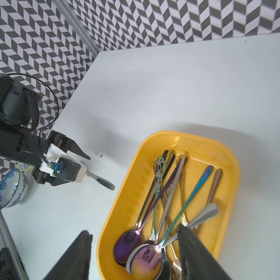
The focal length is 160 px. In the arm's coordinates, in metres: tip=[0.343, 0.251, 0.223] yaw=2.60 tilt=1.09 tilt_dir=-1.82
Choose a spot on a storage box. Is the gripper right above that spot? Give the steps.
Storage box: at (134, 176)
Where the gripper would land: (187, 244)
Error right in the image ≈ -0.069 m
Error up in the image ≈ 0.101 m
Image right, in the arm's axes = (cos(yaw), sin(yaw)) = (cos(2.60), sin(2.60)) = (-0.857, 0.516)
Image up, in the arm's axes = (-sin(yaw), cos(yaw)) = (-0.516, -0.857)
Move = error right · image right + error up · image up = -0.069 · (-0.857, 0.516) + 0.101 · (-0.516, -0.857) = (0.007, -0.122) m
Target = tip + move = (0.343, 0.251) + (0.007, -0.122) = (0.350, 0.129) m
Distance to move = √(0.007² + (-0.122)²) = 0.122 m
Lined up (within 0.02 m)? 0.122 ≥ 0.02, so no
